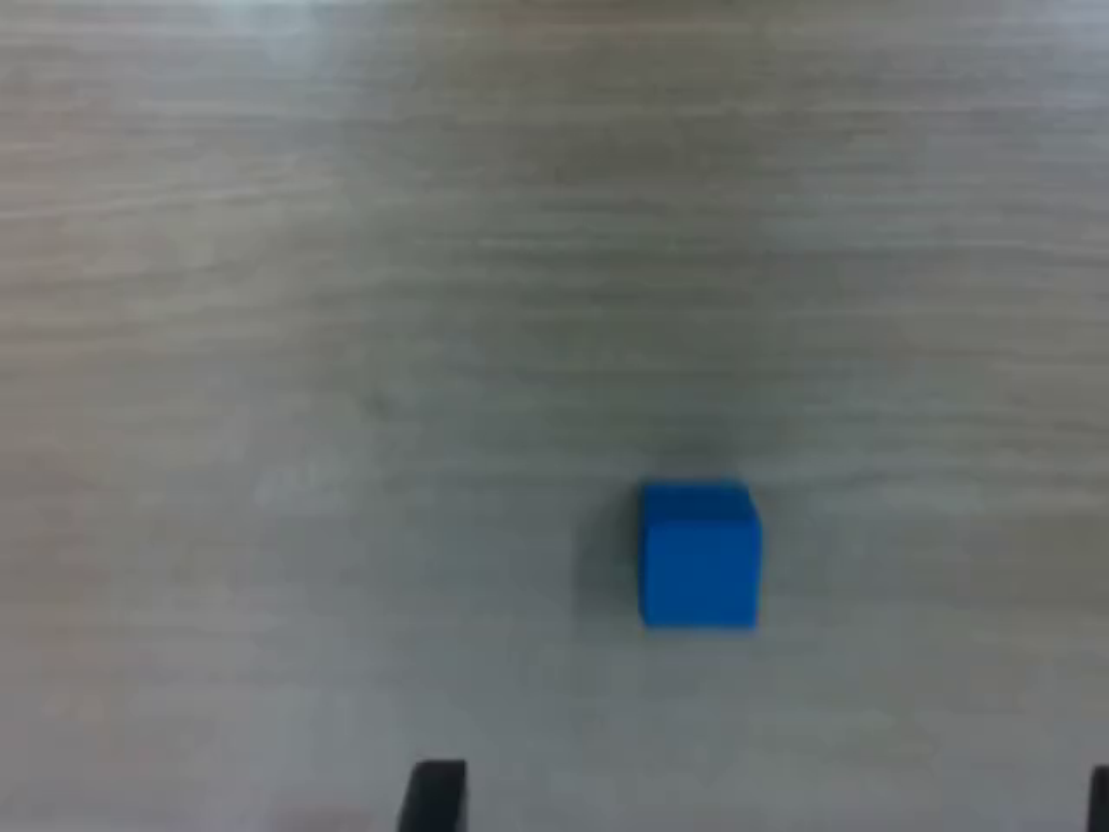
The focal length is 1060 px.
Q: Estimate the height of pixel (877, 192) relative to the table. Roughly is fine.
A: ~0 in
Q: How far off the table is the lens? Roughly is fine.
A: ~10 in
